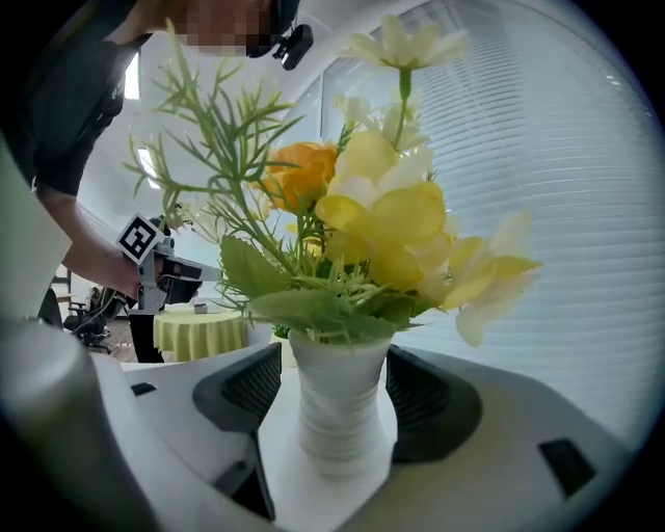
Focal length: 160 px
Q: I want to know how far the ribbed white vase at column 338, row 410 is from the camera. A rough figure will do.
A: approximately 8 cm
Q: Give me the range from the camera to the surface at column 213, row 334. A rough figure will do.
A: approximately 82 cm
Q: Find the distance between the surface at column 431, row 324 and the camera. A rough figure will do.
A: approximately 27 cm
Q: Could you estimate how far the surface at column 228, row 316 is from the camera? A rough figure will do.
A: approximately 102 cm
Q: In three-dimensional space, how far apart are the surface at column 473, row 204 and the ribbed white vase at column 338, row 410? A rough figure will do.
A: approximately 35 cm
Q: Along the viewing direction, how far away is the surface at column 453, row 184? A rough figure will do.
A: approximately 24 cm
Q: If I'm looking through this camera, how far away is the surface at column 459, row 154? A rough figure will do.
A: approximately 22 cm
